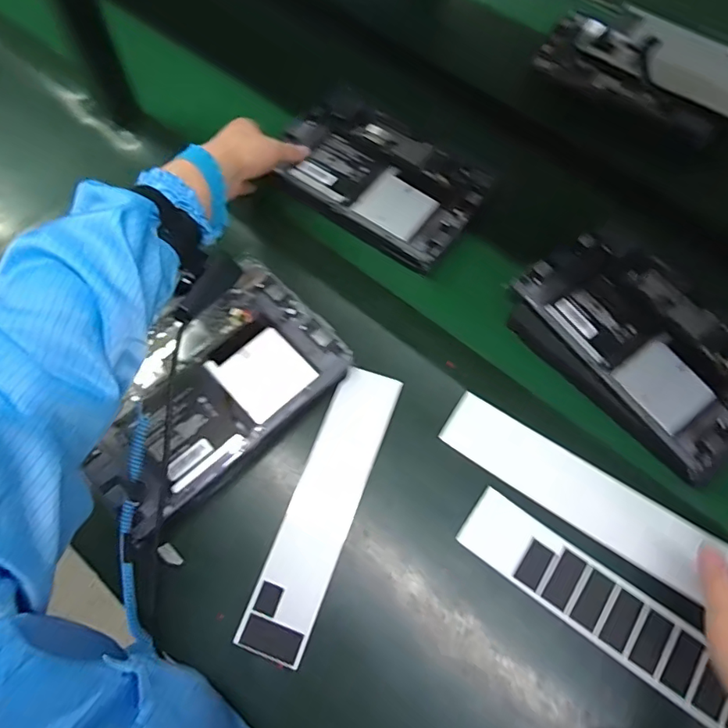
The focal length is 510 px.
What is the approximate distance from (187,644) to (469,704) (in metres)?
0.238

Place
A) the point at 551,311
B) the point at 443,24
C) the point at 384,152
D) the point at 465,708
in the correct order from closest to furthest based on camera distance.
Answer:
the point at 465,708 < the point at 551,311 < the point at 384,152 < the point at 443,24

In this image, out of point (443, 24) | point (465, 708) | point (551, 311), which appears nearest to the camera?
point (465, 708)

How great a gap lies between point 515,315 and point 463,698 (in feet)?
1.166

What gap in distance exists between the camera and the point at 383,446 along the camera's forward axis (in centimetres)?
49.1

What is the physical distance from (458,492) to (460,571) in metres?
0.068

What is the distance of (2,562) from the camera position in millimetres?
244

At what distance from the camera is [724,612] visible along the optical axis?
14.30 inches

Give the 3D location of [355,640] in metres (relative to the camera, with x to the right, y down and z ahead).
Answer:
(-0.008, 0.233, 0.429)

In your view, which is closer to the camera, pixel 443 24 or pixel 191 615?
pixel 191 615

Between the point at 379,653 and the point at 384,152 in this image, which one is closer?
the point at 379,653

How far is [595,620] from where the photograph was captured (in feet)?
1.427

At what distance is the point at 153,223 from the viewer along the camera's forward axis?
394 millimetres

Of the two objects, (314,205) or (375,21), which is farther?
(375,21)

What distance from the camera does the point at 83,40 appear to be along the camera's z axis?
545 millimetres

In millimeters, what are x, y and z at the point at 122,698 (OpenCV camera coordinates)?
(-122, 169, 257)

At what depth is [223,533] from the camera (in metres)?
0.465

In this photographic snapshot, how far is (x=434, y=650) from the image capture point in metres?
0.429

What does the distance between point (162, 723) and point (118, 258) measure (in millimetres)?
283

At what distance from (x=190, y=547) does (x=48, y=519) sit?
0.659 feet

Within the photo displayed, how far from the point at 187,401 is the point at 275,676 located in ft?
0.816

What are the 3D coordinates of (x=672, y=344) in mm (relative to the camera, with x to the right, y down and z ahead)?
(318, -21, 526)

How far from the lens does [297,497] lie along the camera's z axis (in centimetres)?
47.3
